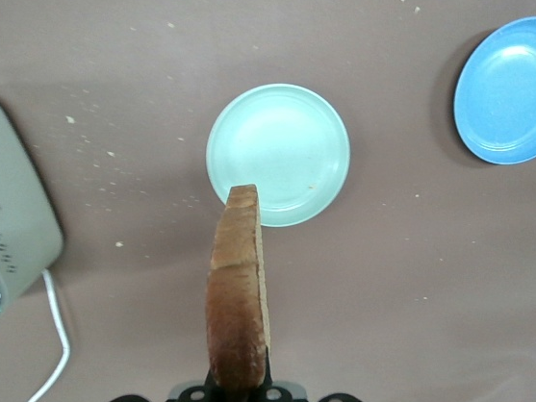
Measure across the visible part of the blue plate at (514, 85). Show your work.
True size ≈ 19.5 cm
Edge pixels: (512, 22), (512, 163)
Apparent size = 163 - 22 = 141 px
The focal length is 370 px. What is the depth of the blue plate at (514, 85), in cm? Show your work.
Distance = focal length × true size / apparent size = 370 × 19.5 / 141 = 51.2 cm
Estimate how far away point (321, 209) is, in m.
0.555
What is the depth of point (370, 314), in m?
0.650
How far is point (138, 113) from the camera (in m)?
0.500
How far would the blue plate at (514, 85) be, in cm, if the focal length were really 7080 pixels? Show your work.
Distance = focal length × true size / apparent size = 7080 × 19.5 / 141 = 979.1 cm
